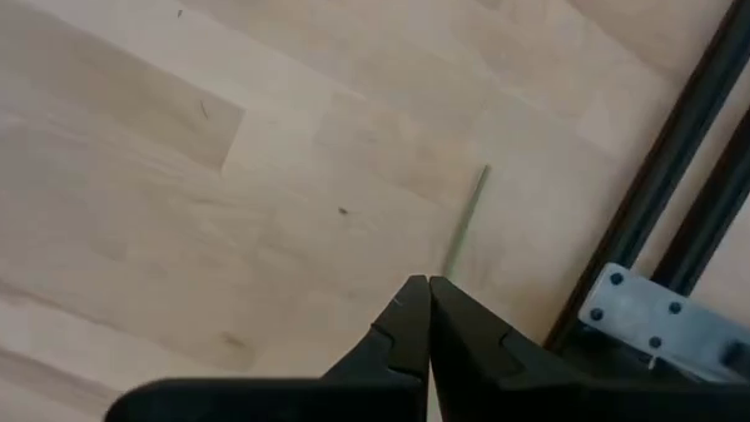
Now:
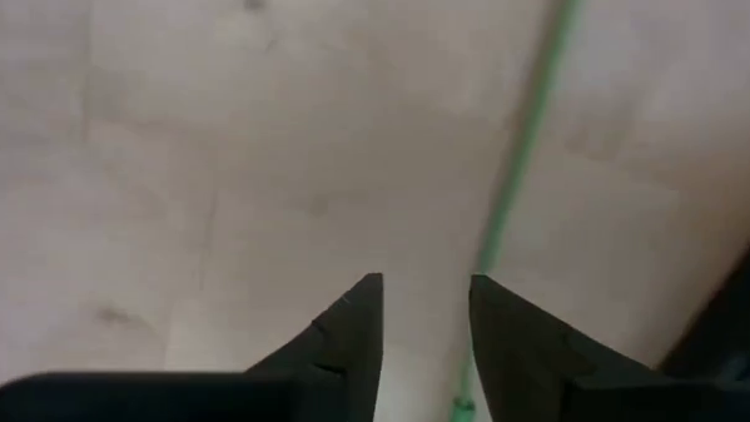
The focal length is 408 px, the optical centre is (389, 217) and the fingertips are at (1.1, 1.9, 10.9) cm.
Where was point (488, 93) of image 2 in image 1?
[435, 243]
